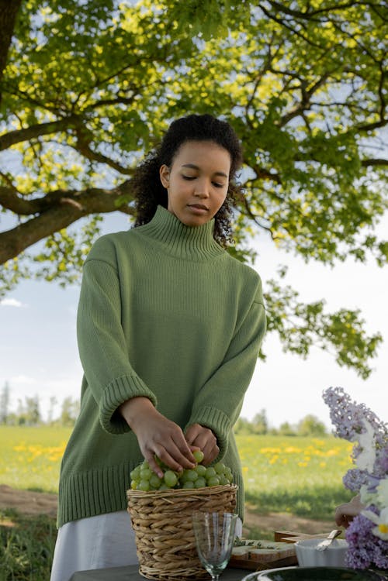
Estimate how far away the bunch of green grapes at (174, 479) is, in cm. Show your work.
Edge pixels: (130, 473), (229, 468)
True size ≈ 23.3 cm
Size in the image = sqrt((229 - 130)^2 + (473 - 468)^2) = 99 px
Focal length ≈ 670 px
Distance from the camera = focal length * true size / size in the image = 670 * 23.3 / 99 = 157.7 cm
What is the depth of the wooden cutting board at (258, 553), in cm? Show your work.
Edge pixels: (230, 557), (297, 559)
True size ≈ 16.6 cm
Size in the image = sqrt((297 - 230)^2 + (559 - 557)^2) = 67 px
Distance from the camera = focal length * true size / size in the image = 670 * 16.6 / 67 = 166.0 cm
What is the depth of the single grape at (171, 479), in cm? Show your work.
Edge pixels: (170, 470), (170, 488)
True size ≈ 4.2 cm
Size in the image = 488 - 470 = 18 px
Distance from the camera = focal length * true size / size in the image = 670 * 4.2 / 18 = 156.3 cm
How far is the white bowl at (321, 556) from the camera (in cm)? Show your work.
Edge pixels: (295, 551), (347, 552)
True size ≈ 11.7 cm
Size in the image = sqrt((347 - 295)^2 + (552 - 551)^2) = 52 px
Distance from the camera = focal length * true size / size in the image = 670 * 11.7 / 52 = 150.7 cm
